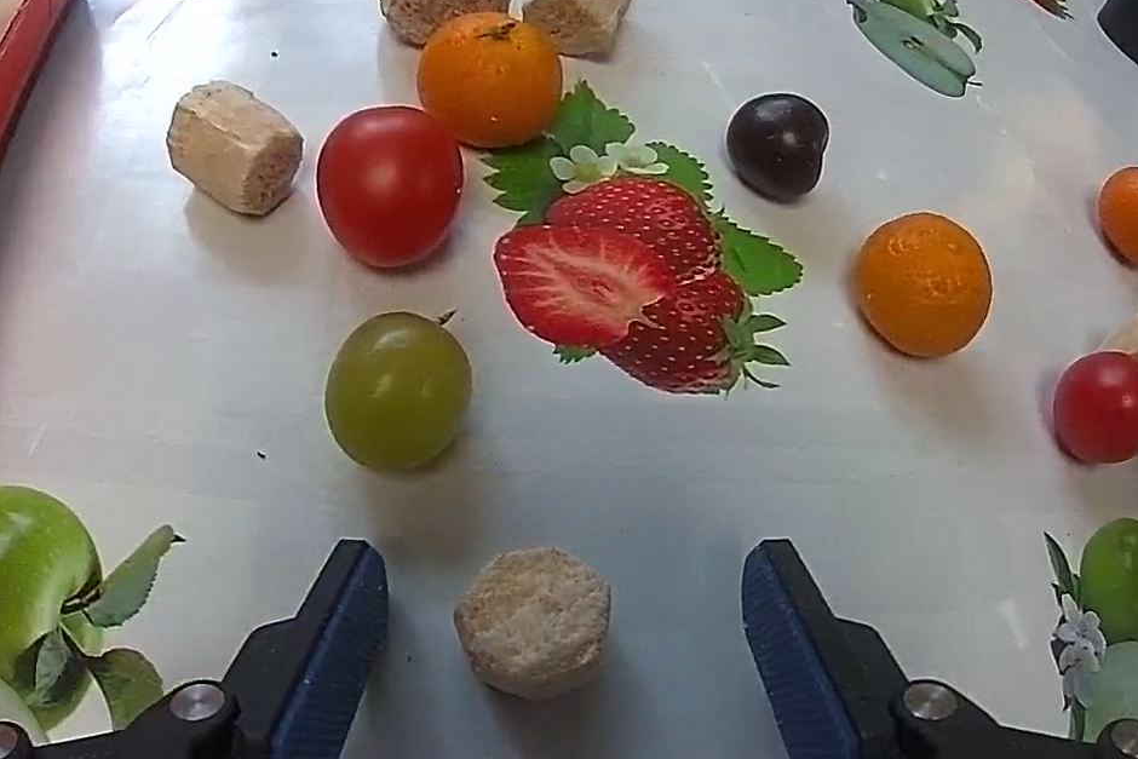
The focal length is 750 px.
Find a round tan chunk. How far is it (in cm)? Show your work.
Pixel: (535, 614)
Opposite edges: (455, 623), (608, 623)
Size in pixels = 608 - 455 = 153 px
True size ~ 2.3 cm
Distance from the camera = focal length * true size / size in pixels = 750 * 2.3 / 153 = 11.3 cm
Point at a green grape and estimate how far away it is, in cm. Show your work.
Pixel: (401, 373)
Opposite edges: (369, 468), (424, 317)
Size in pixels = sqrt((424 - 369)**2 + (468 - 317)**2) = 161 px
True size ~ 2.8 cm
Distance from the camera = focal length * true size / size in pixels = 750 * 2.8 / 161 = 13.0 cm
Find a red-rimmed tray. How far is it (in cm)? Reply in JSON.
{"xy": [17, 62], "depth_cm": 14.6}
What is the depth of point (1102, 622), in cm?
14.4
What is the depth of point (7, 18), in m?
0.18
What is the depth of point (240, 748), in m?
0.07
